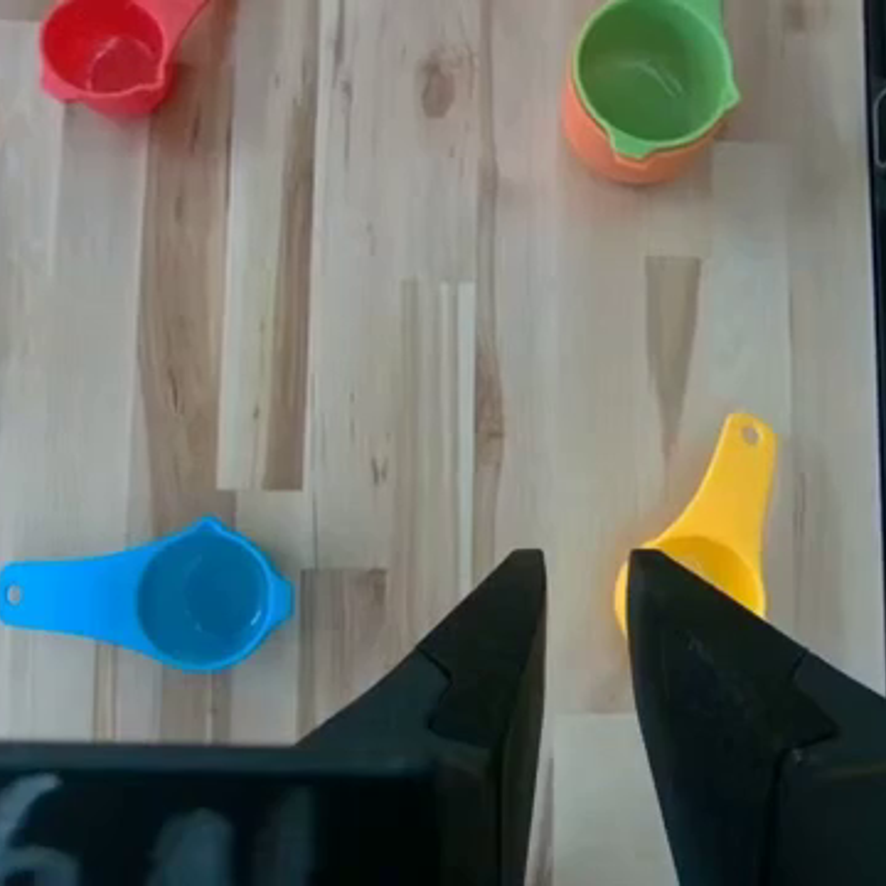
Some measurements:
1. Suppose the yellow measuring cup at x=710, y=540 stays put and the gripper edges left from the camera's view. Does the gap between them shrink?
no
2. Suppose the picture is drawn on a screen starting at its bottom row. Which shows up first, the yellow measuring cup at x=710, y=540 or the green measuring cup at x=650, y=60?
the yellow measuring cup
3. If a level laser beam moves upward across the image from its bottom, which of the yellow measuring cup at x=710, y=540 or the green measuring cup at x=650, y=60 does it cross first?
the yellow measuring cup
